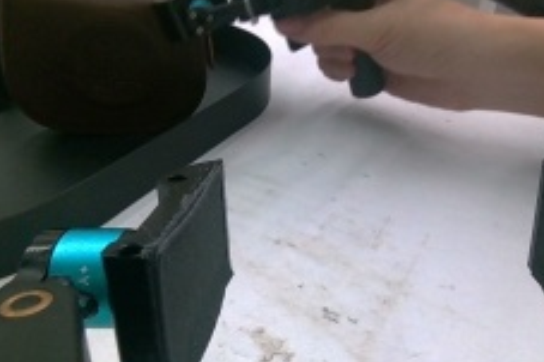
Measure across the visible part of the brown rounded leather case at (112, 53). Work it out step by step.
Actual size ≈ 10.7 cm
Opposite edges: (1, 53), (204, 53)
Apparent size = 204 - 1 = 203 px
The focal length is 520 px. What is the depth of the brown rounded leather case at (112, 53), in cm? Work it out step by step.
Depth = focal length · actual size / apparent size = 520 · 10.7 / 203 = 27.4 cm
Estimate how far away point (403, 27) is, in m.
0.305
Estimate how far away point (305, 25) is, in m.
0.306
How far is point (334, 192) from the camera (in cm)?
29.8
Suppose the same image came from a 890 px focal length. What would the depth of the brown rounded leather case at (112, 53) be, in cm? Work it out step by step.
Depth = focal length · actual size / apparent size = 890 · 10.7 / 203 = 46.9 cm
